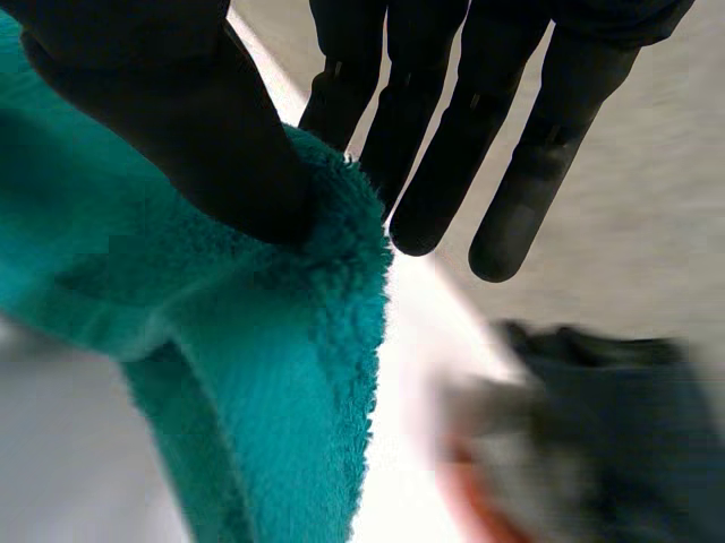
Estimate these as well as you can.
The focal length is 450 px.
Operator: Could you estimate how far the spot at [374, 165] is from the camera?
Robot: 13.4 cm
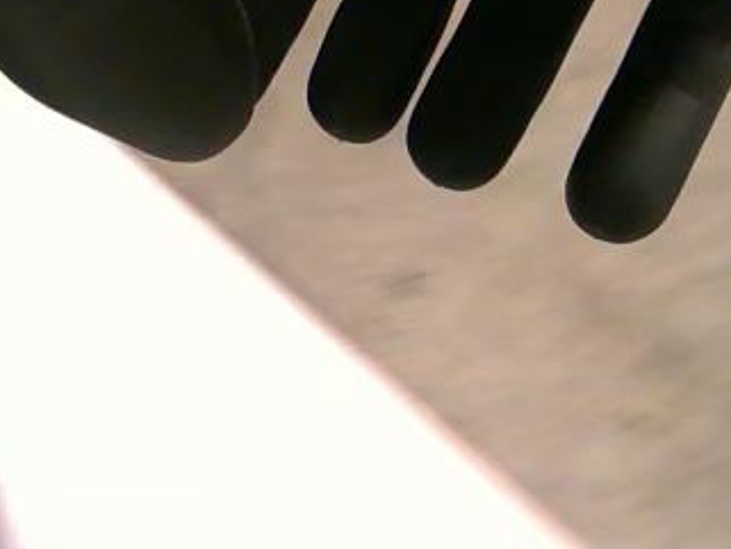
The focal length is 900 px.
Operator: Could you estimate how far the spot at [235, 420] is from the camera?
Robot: 51.1 cm
